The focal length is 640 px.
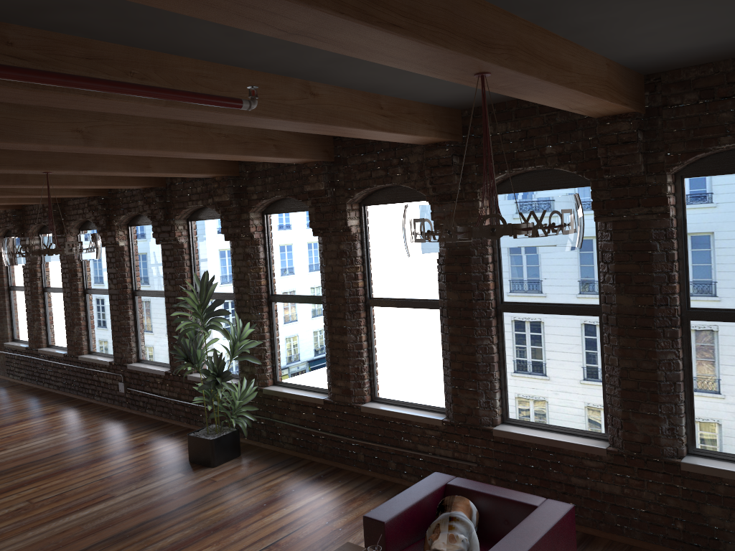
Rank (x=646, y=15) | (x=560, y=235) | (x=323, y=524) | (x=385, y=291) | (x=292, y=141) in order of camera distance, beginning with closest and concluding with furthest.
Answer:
(x=560, y=235), (x=646, y=15), (x=323, y=524), (x=292, y=141), (x=385, y=291)

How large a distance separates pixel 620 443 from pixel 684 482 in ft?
1.56

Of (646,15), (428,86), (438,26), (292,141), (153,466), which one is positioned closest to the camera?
(438,26)

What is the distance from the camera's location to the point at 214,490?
20.2 feet

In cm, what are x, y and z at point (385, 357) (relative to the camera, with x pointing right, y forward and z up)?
(17, 631, -111)

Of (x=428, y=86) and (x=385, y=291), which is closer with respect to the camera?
(x=428, y=86)

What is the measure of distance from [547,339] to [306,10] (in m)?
3.97

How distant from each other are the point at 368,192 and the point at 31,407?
22.9 feet

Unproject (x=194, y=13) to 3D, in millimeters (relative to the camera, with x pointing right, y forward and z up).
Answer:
(-509, 1874, 684)

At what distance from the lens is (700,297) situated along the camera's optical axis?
4481 millimetres

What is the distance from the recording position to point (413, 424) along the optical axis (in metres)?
5.92

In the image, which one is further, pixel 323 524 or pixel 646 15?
pixel 323 524

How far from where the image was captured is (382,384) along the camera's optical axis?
20.8 feet

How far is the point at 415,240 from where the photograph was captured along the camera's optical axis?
274 centimetres

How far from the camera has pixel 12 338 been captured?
1207cm

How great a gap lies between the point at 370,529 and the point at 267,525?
64.4 inches

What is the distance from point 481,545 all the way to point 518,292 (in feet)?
6.72

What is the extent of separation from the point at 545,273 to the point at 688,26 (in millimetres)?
2375

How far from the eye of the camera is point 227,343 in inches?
311

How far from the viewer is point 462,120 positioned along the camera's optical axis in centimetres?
533

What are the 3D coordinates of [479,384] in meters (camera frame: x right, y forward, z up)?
(0.96, 5.46, -1.19)

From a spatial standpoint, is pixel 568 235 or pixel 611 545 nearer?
pixel 568 235

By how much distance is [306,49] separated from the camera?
3253 mm
